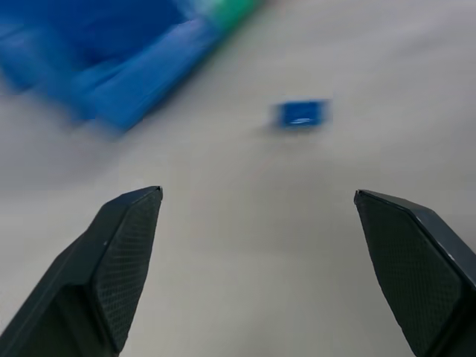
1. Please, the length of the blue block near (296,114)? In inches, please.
I'd guess 1.2 in.
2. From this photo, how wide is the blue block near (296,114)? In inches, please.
About 0.7 in, judging by the image.
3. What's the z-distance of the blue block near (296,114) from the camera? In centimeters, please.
Its depth is about 19.3 cm.
